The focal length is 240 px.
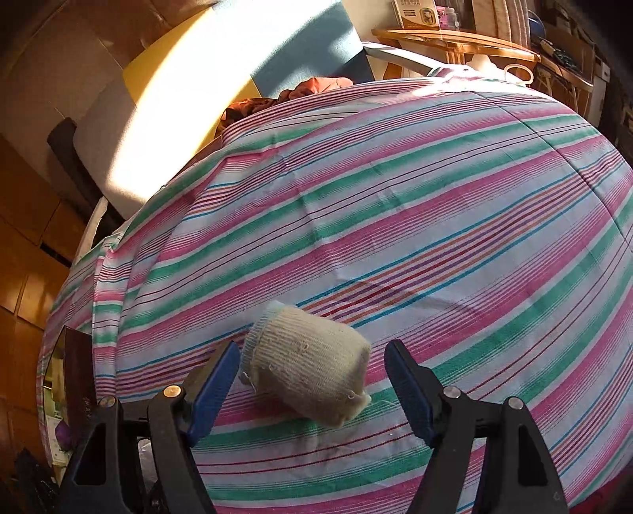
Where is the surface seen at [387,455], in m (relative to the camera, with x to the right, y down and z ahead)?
(0.045, 0.107, 0.110)

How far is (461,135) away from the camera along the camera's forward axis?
201mm

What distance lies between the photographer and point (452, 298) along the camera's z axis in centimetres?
14.1

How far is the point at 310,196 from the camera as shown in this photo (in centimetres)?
22.1

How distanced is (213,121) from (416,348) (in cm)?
84.4

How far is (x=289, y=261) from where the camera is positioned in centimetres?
19.7

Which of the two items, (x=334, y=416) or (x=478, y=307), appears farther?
(x=478, y=307)

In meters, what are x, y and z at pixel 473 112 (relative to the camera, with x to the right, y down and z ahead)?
(0.215, -0.217, 0.213)

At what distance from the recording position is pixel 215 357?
9.5 centimetres

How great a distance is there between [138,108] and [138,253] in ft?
2.221

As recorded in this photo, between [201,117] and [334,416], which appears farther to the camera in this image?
[201,117]

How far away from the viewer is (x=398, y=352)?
0.100 meters

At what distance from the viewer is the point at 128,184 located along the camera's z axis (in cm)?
71.5

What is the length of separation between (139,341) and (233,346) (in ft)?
0.613

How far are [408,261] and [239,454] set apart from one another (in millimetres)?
187

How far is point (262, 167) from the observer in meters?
0.268

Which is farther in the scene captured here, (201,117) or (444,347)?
(201,117)
